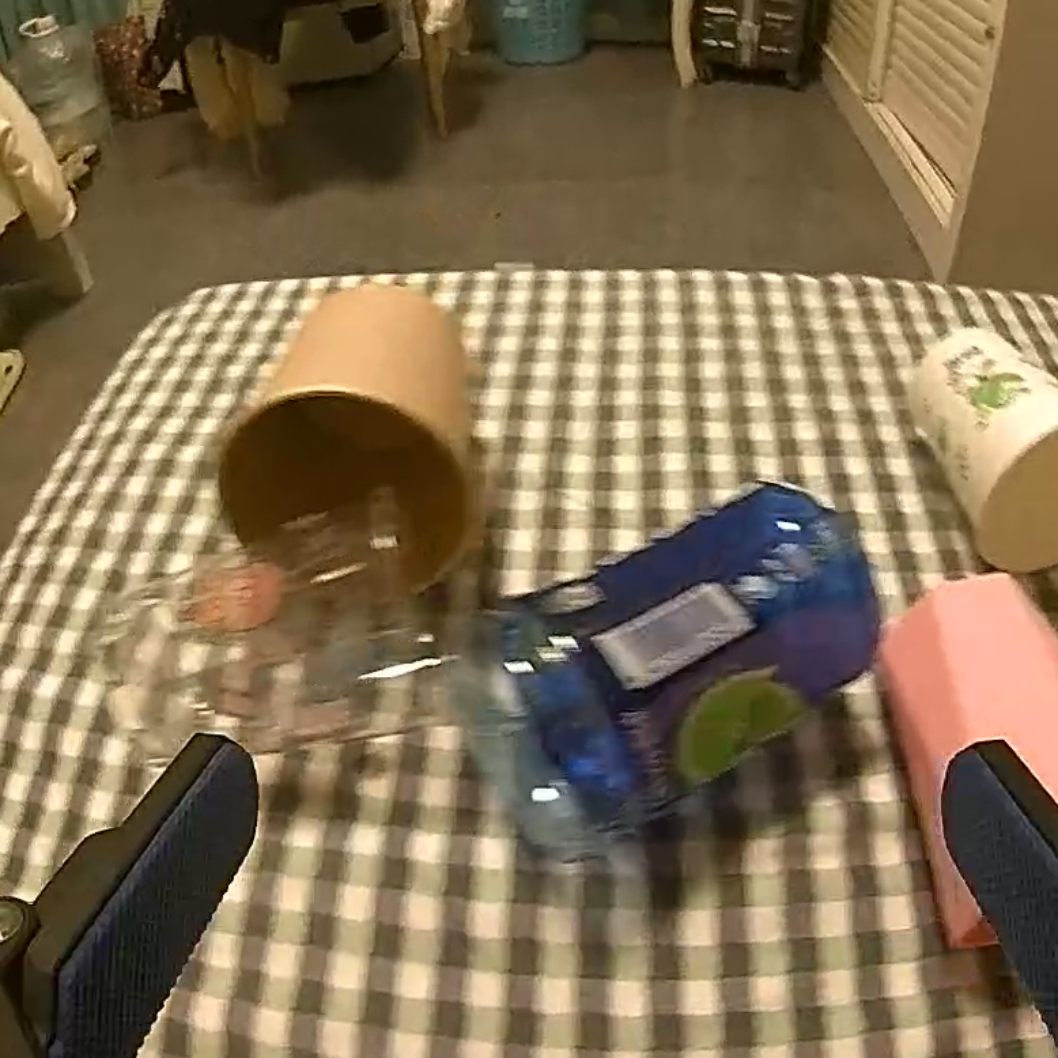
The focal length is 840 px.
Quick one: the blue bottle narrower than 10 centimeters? Yes.
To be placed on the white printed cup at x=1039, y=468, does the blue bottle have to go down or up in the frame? up
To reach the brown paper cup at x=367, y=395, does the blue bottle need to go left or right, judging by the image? left
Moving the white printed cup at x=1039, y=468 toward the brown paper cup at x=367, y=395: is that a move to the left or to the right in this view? left
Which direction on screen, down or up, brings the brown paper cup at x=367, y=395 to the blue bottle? down
